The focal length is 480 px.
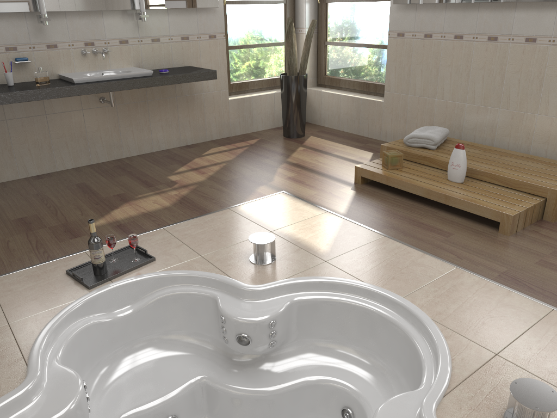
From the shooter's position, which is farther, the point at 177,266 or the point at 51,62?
the point at 51,62

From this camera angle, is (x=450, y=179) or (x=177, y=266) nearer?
(x=177, y=266)

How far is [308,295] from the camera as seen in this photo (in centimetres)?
245

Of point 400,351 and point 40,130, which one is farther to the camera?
point 40,130

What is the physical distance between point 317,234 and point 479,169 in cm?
132

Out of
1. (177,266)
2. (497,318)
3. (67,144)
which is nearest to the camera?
(497,318)

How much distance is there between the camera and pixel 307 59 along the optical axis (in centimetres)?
485

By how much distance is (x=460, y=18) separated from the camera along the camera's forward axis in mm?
3999

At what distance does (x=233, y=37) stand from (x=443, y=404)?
439 centimetres

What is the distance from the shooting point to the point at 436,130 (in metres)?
4.01

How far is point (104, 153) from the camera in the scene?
446 centimetres

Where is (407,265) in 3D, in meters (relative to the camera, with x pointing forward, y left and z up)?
(2.62, -0.70, -0.31)

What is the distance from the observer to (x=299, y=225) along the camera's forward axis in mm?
3112

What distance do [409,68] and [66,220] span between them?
3251 mm

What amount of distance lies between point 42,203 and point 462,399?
3090 millimetres

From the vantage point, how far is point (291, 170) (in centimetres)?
417

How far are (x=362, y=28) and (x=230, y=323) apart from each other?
151 inches

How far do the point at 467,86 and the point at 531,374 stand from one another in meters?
2.89

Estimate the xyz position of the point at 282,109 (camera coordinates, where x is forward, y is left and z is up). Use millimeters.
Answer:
(5126, -38, 1055)

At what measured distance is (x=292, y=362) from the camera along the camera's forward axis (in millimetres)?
2475

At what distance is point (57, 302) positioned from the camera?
7.70 ft

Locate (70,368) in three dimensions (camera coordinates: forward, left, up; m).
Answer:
(2.18, 0.94, -0.72)

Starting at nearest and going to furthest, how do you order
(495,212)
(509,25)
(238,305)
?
(238,305) → (495,212) → (509,25)
